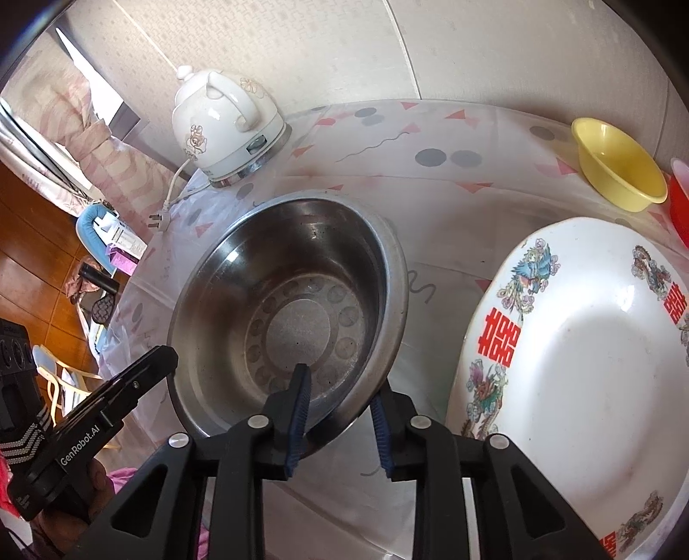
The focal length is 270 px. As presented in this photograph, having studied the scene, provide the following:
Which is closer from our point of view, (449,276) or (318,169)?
(449,276)

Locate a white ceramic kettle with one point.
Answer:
[224, 125]

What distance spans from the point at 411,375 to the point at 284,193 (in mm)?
225

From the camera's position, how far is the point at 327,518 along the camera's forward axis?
126mm

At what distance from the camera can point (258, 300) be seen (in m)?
0.20

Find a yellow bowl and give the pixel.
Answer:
(616, 163)

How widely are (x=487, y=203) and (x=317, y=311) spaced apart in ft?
0.51

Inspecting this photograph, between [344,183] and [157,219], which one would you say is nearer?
[344,183]

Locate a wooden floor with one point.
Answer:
(38,241)

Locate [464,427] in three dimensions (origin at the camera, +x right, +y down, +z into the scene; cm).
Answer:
(4.7, 4.8, 8.4)

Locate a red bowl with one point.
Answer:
[680, 202]

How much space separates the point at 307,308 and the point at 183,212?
0.33 meters

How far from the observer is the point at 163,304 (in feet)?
0.92

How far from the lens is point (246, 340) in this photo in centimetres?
19.3

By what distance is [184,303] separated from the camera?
0.18 metres

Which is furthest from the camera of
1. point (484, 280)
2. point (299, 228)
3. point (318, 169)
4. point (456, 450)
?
point (318, 169)

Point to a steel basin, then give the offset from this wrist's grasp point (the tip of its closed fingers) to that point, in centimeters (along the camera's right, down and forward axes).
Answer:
(293, 301), offset (-3.5, -3.6, 6.6)

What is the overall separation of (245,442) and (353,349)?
0.350 ft

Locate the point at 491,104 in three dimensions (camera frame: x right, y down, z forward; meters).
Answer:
(0.198, -0.256, 0.231)

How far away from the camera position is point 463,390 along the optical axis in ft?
0.29

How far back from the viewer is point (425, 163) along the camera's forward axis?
0.22m

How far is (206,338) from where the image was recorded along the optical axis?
17.9cm
